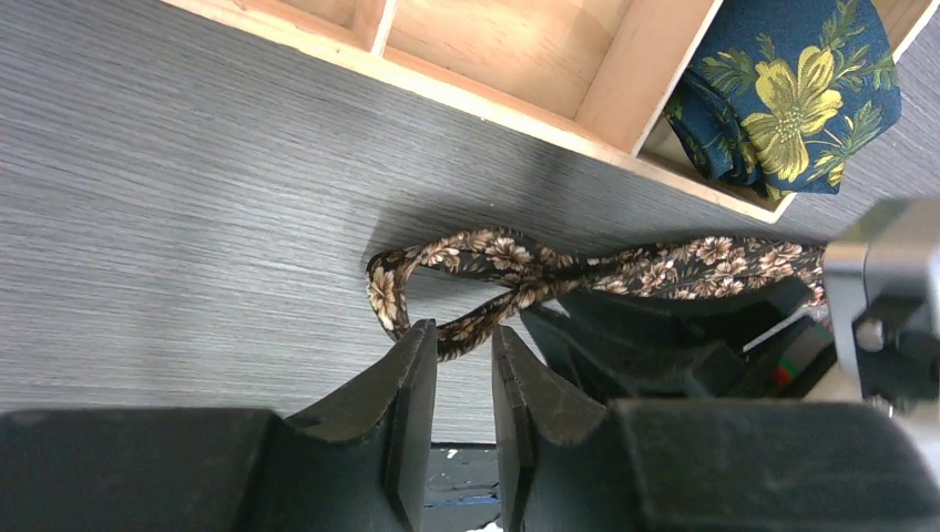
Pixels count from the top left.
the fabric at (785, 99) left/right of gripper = right
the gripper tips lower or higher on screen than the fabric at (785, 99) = lower
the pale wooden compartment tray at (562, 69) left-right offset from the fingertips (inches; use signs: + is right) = 1.7
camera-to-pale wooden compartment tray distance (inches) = 8.4
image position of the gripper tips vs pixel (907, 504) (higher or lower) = higher
